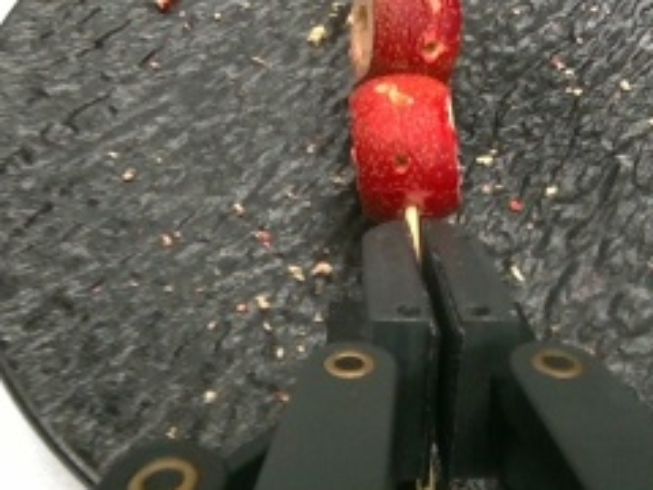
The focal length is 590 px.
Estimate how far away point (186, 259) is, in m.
0.12
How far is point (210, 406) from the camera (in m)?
0.11
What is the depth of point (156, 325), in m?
0.11
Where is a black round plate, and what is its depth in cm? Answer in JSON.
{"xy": [156, 175], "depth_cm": 13.2}
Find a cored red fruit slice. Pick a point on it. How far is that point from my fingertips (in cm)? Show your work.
Where the fingertips would meet: pixel (407, 271), depth ≈ 11.2 cm
Cored red fruit slice: pixel (404, 153), depth ≈ 10.6 cm
Forward = object depth - fingertip depth = 10.6 - 11.2 = -0.6 cm
Right of the fingertips ≈ -0.1 cm
Down from the fingertips ≈ -2.1 cm
Distance = sqrt(forward^2 + right^2 + down^2) = sqrt((-0.6)^2 + (-0.1)^2 + (-2.1)^2) = 2.2 cm
